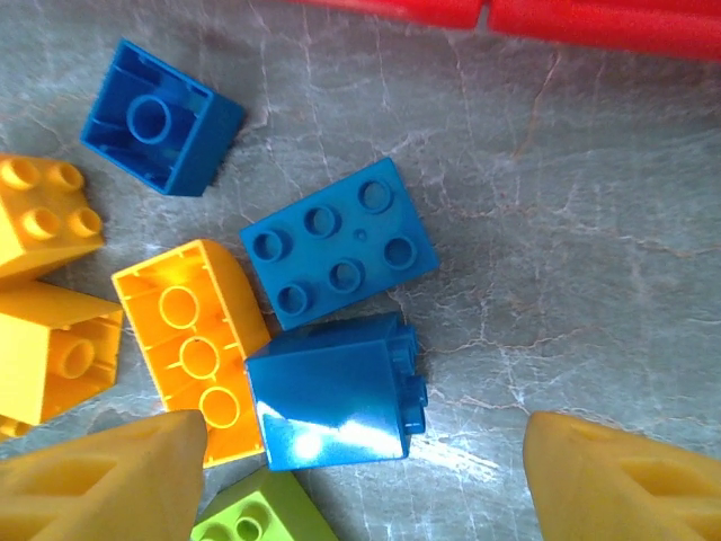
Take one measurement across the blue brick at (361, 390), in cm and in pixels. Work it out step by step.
True size: about 4.5 cm
Endpoints: (256, 406), (424, 381)
Apparent size = sqrt((424 - 256)^2 + (406 - 381)^2) = 170 px
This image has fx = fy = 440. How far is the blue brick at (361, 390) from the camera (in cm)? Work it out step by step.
Distance = focal length * true size / apparent size = 440 * 4.5 / 170 = 11.6 cm
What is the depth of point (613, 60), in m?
0.119
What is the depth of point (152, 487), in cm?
7.1
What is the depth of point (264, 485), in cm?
13.8
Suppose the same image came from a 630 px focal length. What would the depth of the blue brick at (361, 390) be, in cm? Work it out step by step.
Distance = focal length * true size / apparent size = 630 * 4.5 / 170 = 16.7 cm
